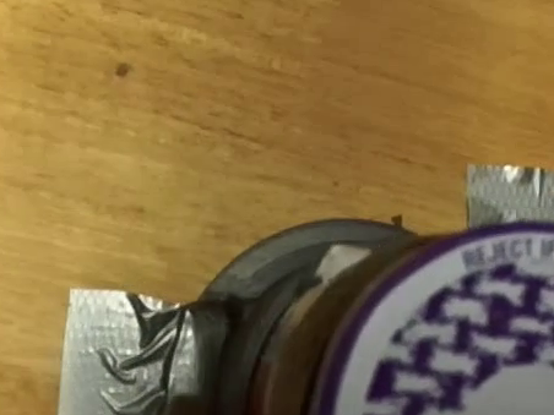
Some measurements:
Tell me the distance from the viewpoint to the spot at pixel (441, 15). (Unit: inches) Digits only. 11.2
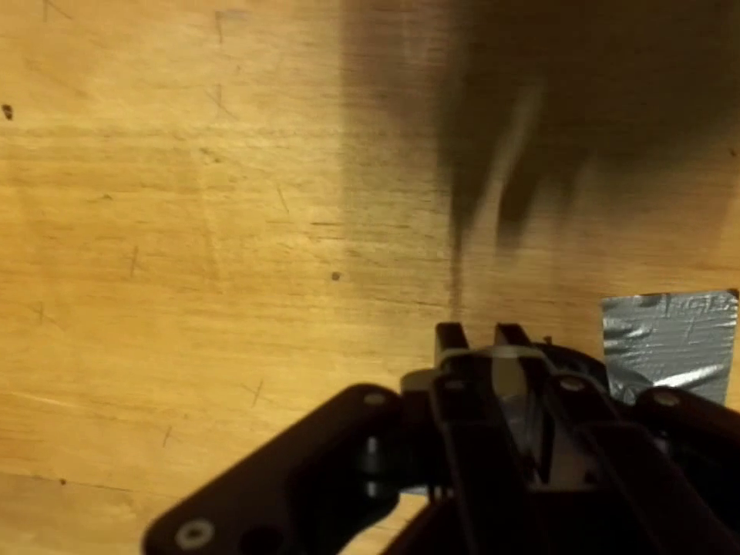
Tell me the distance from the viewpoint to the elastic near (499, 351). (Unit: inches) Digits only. 6.4
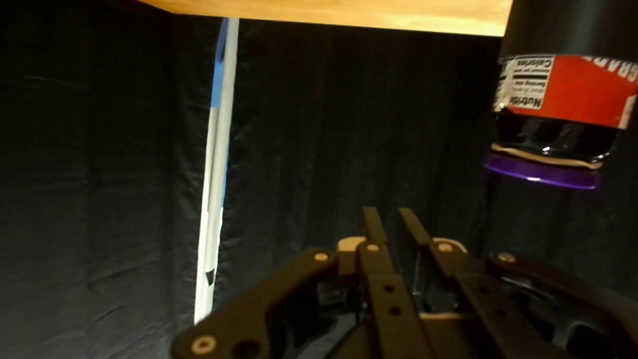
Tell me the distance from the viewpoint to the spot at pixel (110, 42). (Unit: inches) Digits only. 27.9
